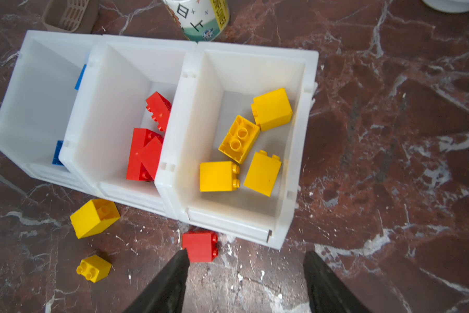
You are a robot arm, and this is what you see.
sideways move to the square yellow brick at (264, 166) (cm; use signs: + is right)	+2.6
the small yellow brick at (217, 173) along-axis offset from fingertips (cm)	11.5
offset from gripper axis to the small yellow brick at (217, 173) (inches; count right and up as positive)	[-1.1, -0.8]
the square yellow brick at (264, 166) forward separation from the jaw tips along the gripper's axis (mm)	111
